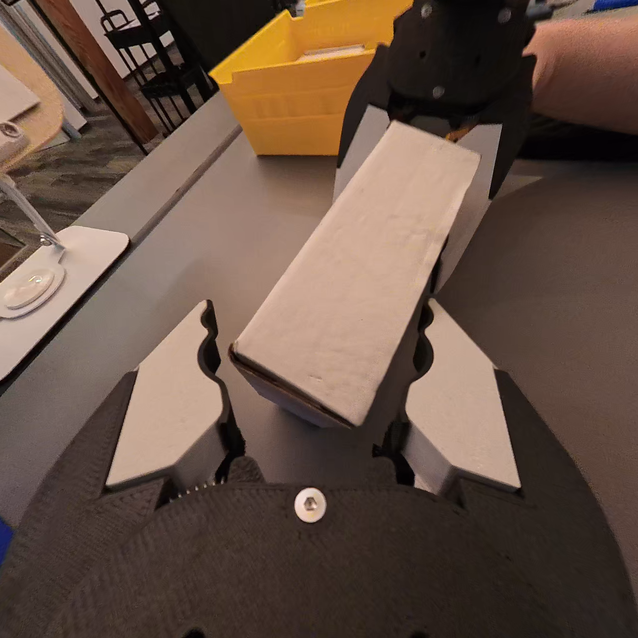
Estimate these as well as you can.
How far away does the spot at 141,127 sit from the point where this was shot?
(A) 2.386 meters (B) 1.523 meters (C) 3.737 meters
-> A
I need the actual distance from the spot at 547,246 to the spot at 473,297, not the on-screen one.
(A) 0.078 meters (B) 0.049 meters
-> A
Between the spot at 207,583 and the spot at 623,554, what's the distance?
(A) 0.913 meters (B) 0.420 meters (C) 0.193 meters (D) 0.089 meters
-> C
Is the spot at 207,583 further away from the camera than the spot at 473,297?
(A) No (B) Yes
-> A
